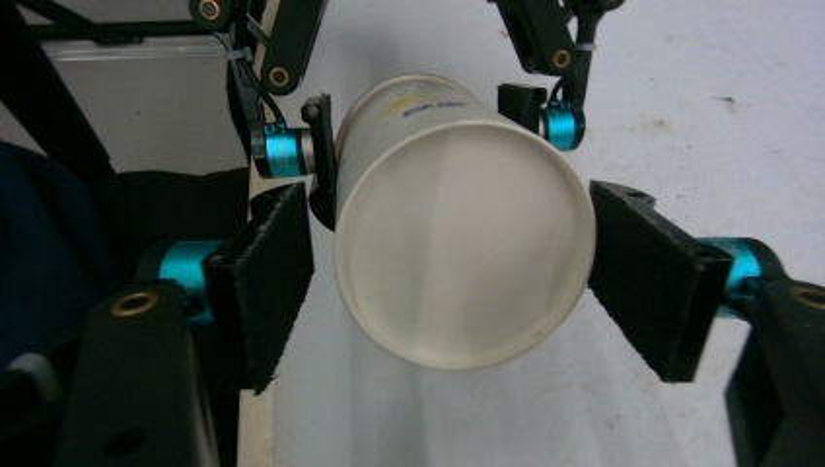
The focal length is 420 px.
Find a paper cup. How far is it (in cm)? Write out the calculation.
Location: (466, 228)
Endpoints: (337, 220), (594, 225)
Size in the image = sqrt((594 - 337)^2 + (225 - 220)^2) = 257 px
Physical size: about 4.9 cm
Distance from the camera = focal length * physical size / size in the image = 420 * 4.9 / 257 = 8.0 cm
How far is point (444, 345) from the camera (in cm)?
8.8
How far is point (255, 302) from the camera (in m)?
0.08
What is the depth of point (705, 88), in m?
0.25
